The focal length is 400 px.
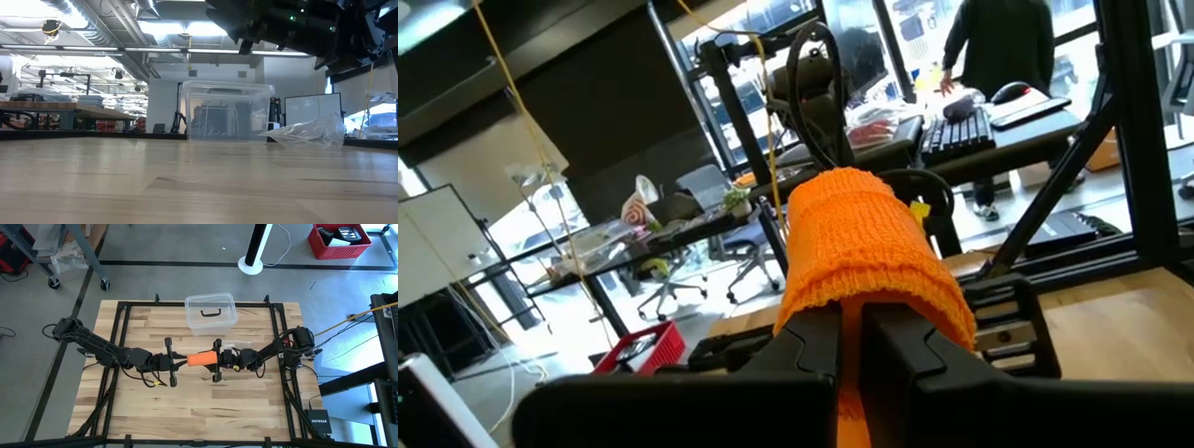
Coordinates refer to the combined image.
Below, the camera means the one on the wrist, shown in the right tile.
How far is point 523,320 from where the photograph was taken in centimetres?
406.4

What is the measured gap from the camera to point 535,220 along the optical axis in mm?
3725

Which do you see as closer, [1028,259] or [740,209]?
[1028,259]

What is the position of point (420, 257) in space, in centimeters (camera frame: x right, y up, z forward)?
(-338.0, -26.8, 354.0)

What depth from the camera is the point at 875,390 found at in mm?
79

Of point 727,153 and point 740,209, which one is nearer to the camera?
point 740,209

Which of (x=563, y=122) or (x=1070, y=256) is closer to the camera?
(x=1070, y=256)

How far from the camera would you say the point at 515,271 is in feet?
12.48

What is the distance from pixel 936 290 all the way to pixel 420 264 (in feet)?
15.93

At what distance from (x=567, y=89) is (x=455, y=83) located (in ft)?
3.41

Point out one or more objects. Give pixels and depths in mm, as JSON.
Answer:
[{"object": "bandage", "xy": [861, 243], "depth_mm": 97}]

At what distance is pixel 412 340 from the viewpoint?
11.840ft

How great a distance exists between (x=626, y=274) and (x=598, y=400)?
3886 mm

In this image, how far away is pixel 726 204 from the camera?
1.99 metres

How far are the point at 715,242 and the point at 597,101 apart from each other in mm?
1615

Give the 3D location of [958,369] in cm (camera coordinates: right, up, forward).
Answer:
(2.4, -2.1, 6.0)

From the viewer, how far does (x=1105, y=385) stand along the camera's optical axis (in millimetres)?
35

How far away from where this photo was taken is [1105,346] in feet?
1.41
